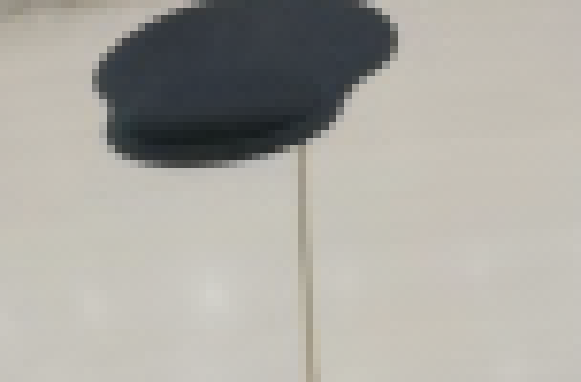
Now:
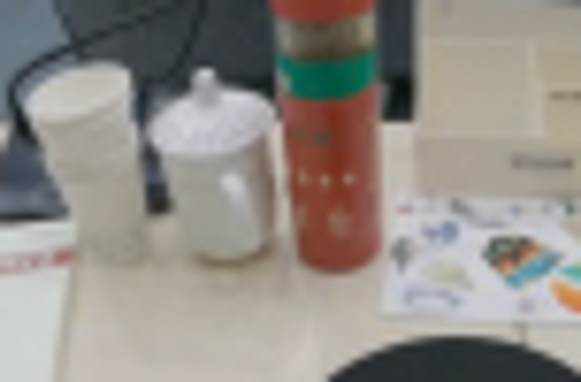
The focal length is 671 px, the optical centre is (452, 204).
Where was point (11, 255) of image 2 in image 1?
out of view
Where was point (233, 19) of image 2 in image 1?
out of view
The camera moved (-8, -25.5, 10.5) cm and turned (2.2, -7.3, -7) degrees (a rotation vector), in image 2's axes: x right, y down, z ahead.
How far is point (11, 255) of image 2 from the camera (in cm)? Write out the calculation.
Match in image 1: out of view, so can't triangulate
Depth by eye ≈ 45.9 cm
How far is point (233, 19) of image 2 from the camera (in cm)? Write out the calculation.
Match in image 1: out of view, so can't triangulate
Depth by eye ≈ 185.2 cm
